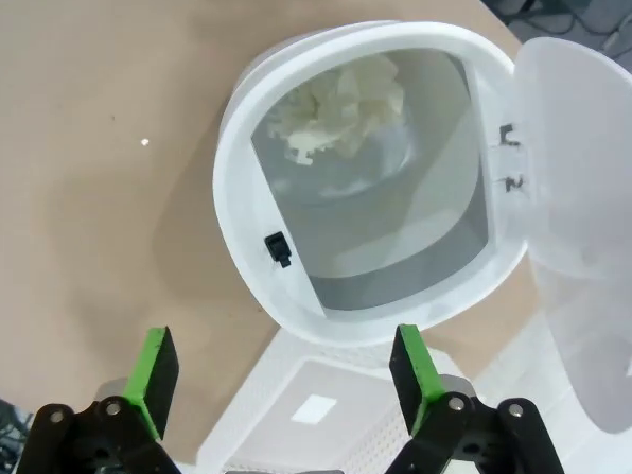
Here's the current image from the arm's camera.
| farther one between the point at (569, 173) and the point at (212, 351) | the point at (212, 351) |
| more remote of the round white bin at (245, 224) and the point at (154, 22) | the point at (154, 22) |
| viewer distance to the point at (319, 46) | 4.4 in |
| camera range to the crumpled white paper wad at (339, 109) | 9.4 in |
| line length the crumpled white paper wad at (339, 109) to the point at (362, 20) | 2.5 in |
